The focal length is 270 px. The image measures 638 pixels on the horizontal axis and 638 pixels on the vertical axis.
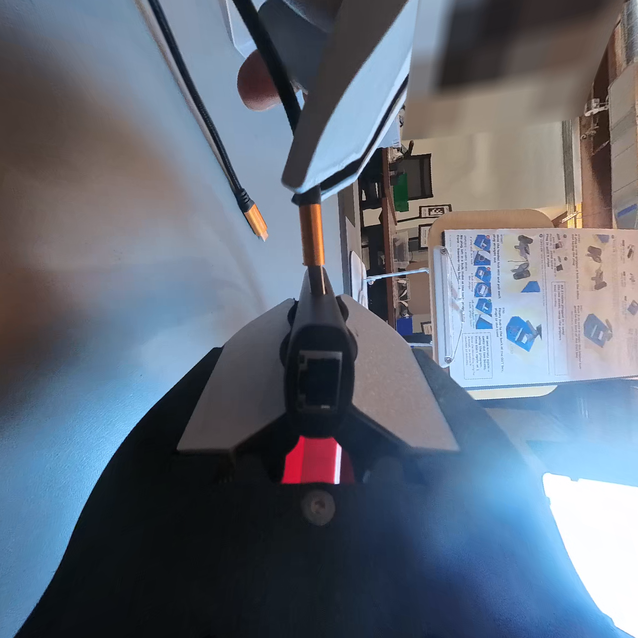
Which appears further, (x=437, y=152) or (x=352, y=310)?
(x=437, y=152)

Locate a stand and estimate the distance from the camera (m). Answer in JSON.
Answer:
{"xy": [517, 303], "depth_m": 0.485}

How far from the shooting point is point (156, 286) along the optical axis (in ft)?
0.396

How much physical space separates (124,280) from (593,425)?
15.144ft

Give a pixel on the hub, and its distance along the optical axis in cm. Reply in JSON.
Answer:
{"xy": [319, 379], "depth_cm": 5.9}

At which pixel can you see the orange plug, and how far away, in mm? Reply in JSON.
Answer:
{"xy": [310, 235], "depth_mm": 81}

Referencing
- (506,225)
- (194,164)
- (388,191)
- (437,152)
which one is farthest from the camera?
(437,152)

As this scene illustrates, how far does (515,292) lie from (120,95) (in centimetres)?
57.8

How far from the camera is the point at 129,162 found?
0.112m

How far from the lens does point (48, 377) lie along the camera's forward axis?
0.083 m

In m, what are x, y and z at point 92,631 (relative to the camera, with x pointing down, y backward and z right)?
(0.043, -0.037, -0.031)

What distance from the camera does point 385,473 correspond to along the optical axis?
58 mm

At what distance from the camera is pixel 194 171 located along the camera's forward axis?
14.5cm

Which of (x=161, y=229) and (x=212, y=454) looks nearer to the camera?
(x=212, y=454)

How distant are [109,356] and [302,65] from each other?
0.406ft

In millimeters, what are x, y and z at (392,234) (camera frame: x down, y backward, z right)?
(-575, -1829, 503)

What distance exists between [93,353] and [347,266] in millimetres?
419

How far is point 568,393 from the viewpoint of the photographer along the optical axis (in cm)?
347.7

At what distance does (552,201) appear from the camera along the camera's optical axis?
3783 millimetres

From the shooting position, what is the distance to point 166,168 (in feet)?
0.421
